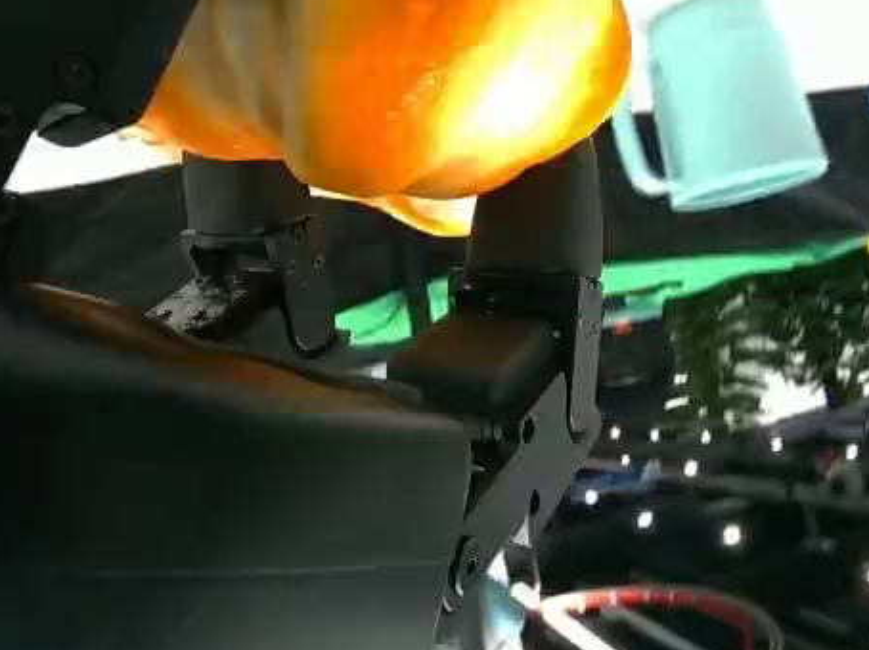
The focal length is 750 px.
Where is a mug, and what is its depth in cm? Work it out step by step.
Location: (732, 109)
Endpoints: (672, 8), (740, 203)
Size in pixels = √((740 − 672)² + (203 − 8)²) = 207 px
Actual size ≈ 10.5 cm
Distance from the camera = focal length × actual size ÷ size in pixels = 750 × 10.5 ÷ 207 = 38.0 cm
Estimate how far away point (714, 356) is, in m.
4.159
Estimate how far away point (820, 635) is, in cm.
389.0
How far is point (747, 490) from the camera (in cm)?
422.5
